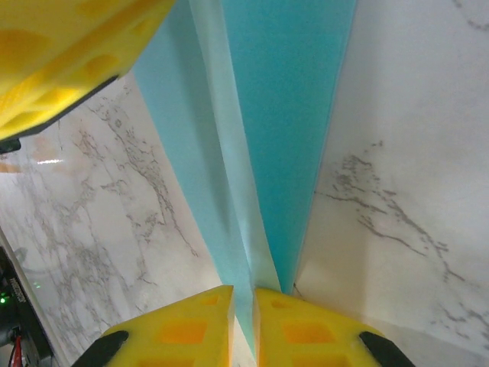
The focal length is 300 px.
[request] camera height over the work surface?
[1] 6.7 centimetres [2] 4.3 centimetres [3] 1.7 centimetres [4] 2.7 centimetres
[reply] 1
